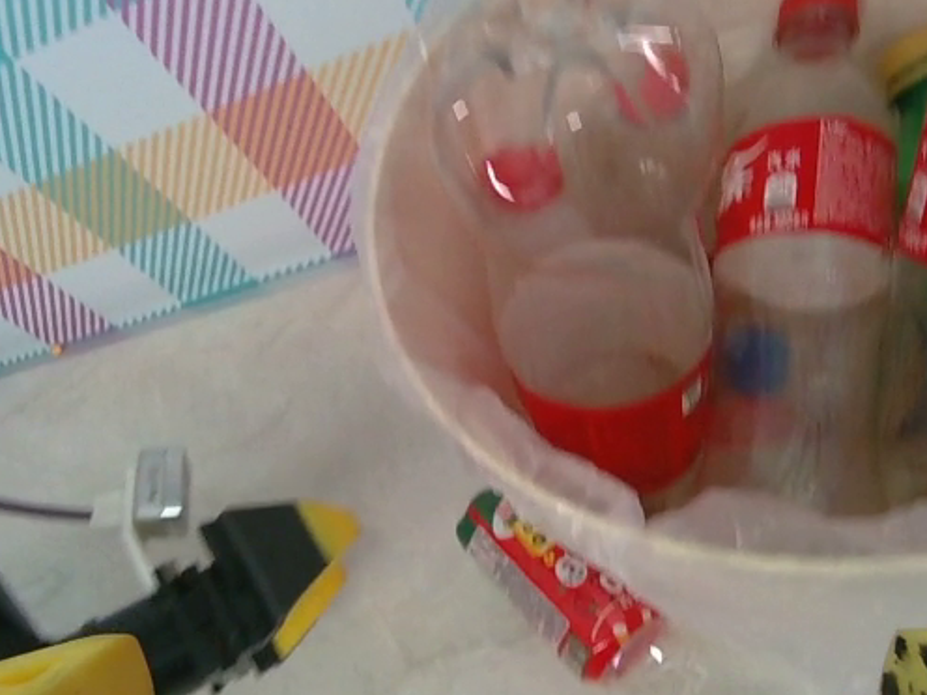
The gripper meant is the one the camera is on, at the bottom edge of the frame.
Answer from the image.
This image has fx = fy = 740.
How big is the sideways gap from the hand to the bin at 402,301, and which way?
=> 0.031 meters left.
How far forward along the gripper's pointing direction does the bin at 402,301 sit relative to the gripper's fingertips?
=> Approximately 0.136 meters.
